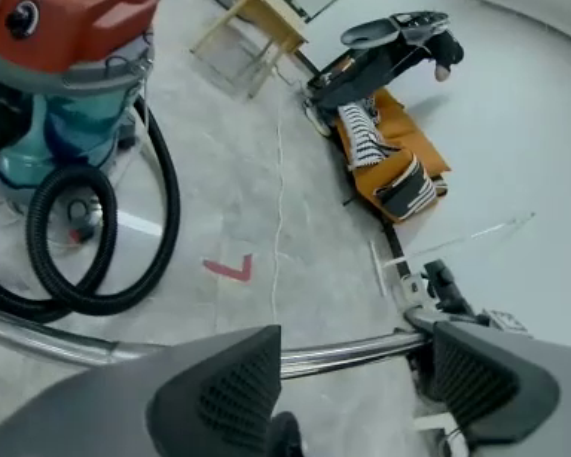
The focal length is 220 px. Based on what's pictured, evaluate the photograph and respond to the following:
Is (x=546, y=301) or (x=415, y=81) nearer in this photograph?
(x=546, y=301)

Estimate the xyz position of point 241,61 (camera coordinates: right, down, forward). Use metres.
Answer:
(-0.361, -1.117, 1.374)

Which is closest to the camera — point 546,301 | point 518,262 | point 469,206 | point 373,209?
point 546,301

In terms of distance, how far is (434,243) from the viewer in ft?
4.59

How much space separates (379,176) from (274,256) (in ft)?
2.69

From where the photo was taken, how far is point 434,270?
382 millimetres

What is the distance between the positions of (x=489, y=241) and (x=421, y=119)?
1.33m

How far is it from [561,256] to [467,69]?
1.97 m

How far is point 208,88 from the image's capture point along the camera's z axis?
985 millimetres

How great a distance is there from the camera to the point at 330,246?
107.4 cm

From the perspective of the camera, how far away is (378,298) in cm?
114.5

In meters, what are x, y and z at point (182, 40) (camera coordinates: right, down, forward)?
(-0.608, -0.952, 0.993)

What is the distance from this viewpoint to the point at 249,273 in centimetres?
70.0

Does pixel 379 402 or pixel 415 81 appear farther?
pixel 415 81

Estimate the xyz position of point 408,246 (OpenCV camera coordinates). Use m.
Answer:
(0.940, 0.148, 1.568)

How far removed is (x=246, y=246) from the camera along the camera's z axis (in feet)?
2.44

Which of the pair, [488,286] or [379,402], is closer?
[379,402]

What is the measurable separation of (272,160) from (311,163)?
368mm

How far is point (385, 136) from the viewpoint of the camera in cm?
163.2

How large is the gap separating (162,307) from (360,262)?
99.3 centimetres

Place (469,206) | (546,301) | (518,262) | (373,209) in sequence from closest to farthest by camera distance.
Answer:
1. (546,301)
2. (518,262)
3. (469,206)
4. (373,209)

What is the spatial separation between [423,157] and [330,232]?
3.245 feet

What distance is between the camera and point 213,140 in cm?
86.3
